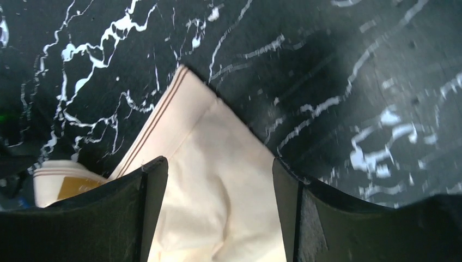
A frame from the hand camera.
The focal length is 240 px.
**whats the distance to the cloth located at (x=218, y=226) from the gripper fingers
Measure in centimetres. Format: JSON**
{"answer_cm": 7.2}

